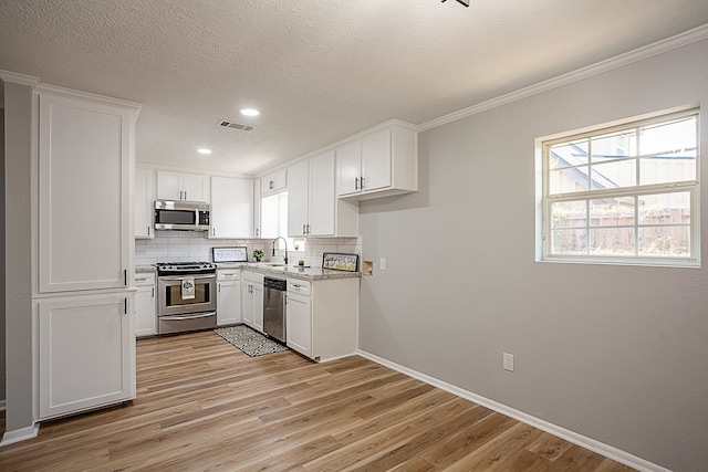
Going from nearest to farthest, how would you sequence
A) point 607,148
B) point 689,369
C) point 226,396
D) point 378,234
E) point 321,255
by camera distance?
point 689,369
point 607,148
point 226,396
point 378,234
point 321,255

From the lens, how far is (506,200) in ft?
9.43

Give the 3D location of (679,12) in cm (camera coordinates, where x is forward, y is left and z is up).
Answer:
(182, -159, 109)

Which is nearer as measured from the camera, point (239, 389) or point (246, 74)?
point (246, 74)

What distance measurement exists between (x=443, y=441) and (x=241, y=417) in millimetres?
1457

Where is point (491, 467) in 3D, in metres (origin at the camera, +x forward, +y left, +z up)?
(2.18, -0.80, -1.35)

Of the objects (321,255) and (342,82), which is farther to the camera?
(321,255)

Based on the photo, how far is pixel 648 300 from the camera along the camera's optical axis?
7.07 ft

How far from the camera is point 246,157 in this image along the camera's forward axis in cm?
489

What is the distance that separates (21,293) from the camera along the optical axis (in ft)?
8.25

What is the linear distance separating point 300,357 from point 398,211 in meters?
1.94

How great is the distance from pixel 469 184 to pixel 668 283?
1497 mm

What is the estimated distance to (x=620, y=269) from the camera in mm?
2271

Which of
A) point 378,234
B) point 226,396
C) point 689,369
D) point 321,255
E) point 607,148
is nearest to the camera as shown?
point 689,369

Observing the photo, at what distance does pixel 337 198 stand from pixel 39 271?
8.73 ft

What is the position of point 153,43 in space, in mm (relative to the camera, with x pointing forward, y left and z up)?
(2098, 1131, 1084)

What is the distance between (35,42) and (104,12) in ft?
2.03

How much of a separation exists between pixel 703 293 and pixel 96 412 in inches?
159

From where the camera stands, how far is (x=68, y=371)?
2695mm

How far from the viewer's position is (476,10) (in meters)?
1.81

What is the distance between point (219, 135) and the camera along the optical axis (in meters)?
3.89

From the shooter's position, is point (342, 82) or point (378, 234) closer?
point (342, 82)

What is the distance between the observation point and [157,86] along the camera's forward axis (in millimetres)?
2664
